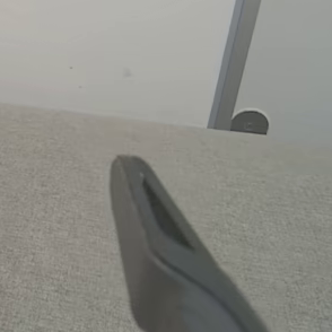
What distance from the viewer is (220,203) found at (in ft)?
1.173

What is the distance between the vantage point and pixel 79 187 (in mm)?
342

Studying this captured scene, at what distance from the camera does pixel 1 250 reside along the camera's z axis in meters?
0.281

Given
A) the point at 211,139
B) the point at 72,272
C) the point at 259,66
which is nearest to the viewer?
the point at 72,272

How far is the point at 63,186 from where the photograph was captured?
33.8cm

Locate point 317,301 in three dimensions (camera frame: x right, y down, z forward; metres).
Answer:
(0.069, 0.064, 0.303)

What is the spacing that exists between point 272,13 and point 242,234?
41.2 cm

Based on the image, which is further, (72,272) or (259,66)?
(259,66)

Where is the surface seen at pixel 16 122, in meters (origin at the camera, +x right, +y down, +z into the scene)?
(-0.110, -0.032, 0.410)

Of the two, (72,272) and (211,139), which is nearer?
(72,272)

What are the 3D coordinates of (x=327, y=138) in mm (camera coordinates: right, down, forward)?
(191, -37, 775)

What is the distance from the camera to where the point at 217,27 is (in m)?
0.628

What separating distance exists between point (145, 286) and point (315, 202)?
1.001ft

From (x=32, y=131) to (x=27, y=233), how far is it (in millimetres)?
122

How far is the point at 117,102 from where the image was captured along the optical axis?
67.0cm

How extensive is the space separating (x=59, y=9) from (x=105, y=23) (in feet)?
0.176

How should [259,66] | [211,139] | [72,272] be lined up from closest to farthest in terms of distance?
[72,272]
[211,139]
[259,66]

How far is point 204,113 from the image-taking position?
2.244ft

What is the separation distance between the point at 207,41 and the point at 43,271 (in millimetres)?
419

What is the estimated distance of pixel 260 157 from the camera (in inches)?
16.73

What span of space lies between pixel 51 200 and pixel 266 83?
1.521 feet

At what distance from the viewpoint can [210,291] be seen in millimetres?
83
